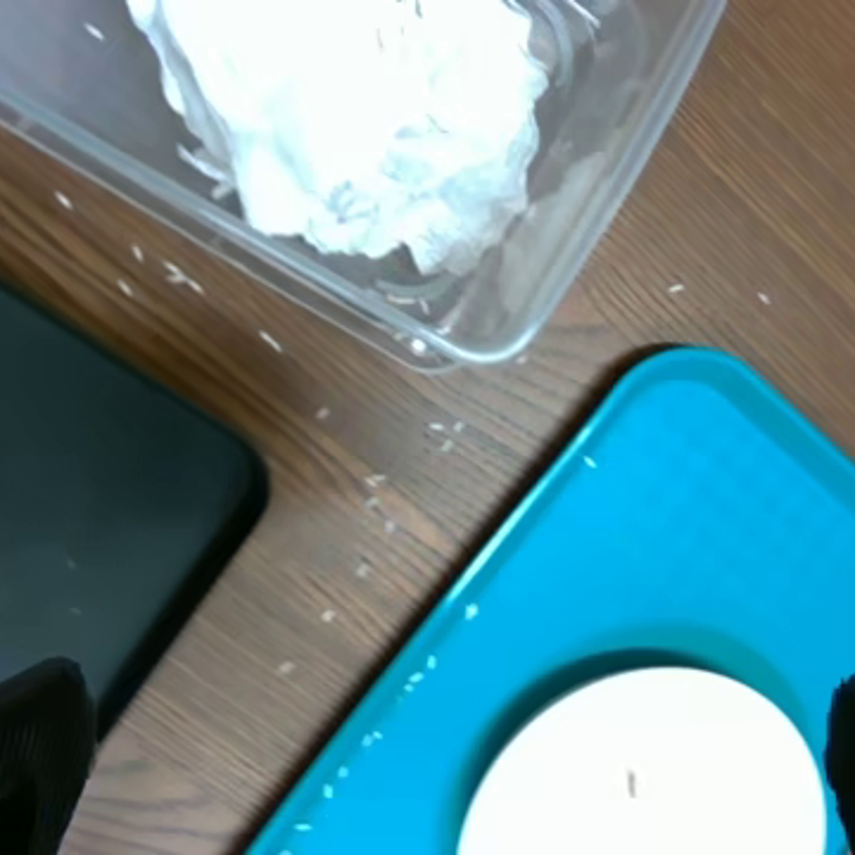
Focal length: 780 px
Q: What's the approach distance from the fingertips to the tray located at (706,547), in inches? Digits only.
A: 9.6
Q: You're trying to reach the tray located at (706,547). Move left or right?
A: right
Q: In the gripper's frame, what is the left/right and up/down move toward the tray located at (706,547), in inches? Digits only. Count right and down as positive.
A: (4.7, 5.8)
